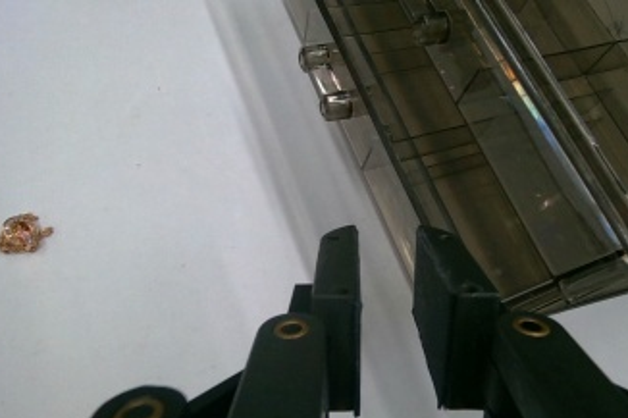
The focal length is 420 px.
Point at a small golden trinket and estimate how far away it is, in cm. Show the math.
Position in the image: (22, 232)
Edges: (7, 220), (37, 250)
Size in pixels = sqrt((37 - 7)^2 + (250 - 220)^2) = 42 px
Physical size ≈ 1.7 cm
Depth = focal length * physical size / size in pixels = 420 * 1.7 / 42 = 17.0 cm
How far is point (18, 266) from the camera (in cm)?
17.1
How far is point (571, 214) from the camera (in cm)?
12.4
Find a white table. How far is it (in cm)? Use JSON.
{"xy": [120, 116], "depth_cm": 20.5}
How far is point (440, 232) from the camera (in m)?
0.100
